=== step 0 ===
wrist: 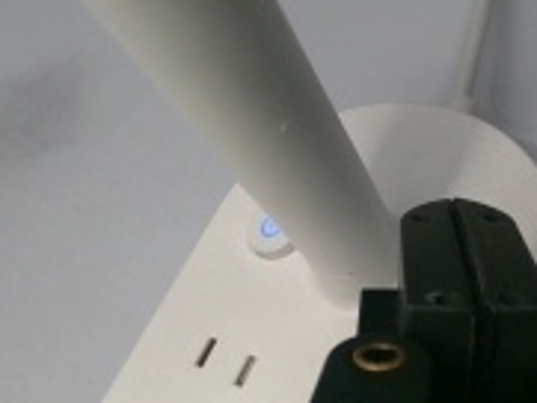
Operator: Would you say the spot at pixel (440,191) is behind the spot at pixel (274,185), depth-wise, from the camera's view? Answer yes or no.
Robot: Yes.
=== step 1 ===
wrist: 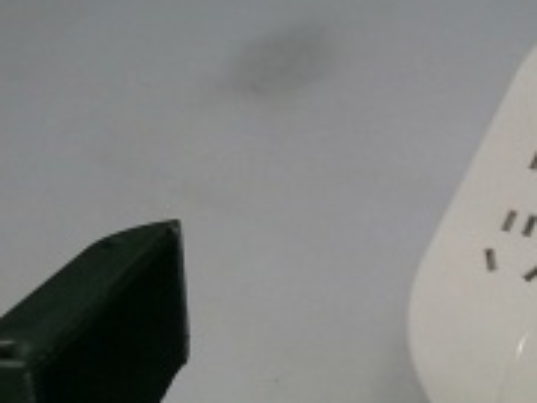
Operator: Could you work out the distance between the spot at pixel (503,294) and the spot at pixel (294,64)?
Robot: Around 0.189 meters.
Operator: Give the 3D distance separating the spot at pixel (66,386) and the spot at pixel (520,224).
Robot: Around 0.147 meters.
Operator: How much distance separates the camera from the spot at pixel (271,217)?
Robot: Around 0.269 meters.
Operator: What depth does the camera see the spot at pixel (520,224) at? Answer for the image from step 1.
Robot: Around 0.181 meters.
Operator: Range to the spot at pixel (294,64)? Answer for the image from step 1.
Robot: Around 0.325 meters.
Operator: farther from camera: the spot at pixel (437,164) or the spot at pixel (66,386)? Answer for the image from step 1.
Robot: The spot at pixel (437,164).
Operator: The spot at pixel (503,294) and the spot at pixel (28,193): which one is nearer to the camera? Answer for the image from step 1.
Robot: The spot at pixel (503,294).
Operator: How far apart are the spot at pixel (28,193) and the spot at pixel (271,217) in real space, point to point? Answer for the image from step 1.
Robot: Around 0.147 meters.
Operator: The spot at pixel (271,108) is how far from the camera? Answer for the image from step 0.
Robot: Around 0.097 meters.
